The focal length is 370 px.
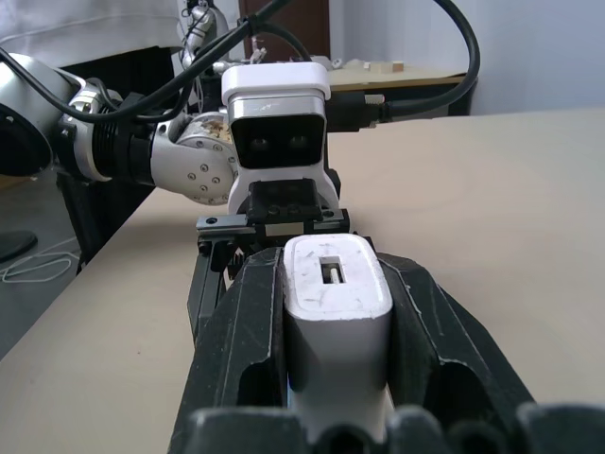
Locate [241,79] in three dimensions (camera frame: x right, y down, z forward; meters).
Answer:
(-0.024, -0.061, 0.156)

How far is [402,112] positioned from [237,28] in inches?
3.51

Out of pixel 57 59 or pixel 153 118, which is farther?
pixel 57 59

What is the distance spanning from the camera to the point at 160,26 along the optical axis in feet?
2.699

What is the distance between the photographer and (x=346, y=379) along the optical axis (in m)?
0.075

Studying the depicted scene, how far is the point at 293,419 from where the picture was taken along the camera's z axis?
0.048m

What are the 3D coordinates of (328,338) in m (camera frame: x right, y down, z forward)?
(0.006, 0.021, 0.070)

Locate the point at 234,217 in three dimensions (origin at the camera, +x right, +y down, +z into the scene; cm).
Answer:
(-3.1, -0.5, 18.6)

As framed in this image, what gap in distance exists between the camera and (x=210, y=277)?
17.1cm

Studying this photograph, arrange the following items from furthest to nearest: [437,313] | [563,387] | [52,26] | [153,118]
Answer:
[52,26] > [153,118] > [563,387] > [437,313]

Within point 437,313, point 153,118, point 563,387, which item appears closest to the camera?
point 437,313

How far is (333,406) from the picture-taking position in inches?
3.11

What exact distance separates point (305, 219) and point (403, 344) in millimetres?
117

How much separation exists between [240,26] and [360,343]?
166 mm

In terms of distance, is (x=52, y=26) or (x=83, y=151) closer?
(x=83, y=151)

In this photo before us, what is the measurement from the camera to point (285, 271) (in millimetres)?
81

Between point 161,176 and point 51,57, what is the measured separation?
25.38 inches

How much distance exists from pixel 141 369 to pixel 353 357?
0.141 m

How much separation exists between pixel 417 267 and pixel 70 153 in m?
0.265

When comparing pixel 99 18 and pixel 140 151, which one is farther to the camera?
pixel 99 18

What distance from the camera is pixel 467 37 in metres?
0.204

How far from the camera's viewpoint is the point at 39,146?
25.3 centimetres

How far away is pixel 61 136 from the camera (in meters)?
0.253
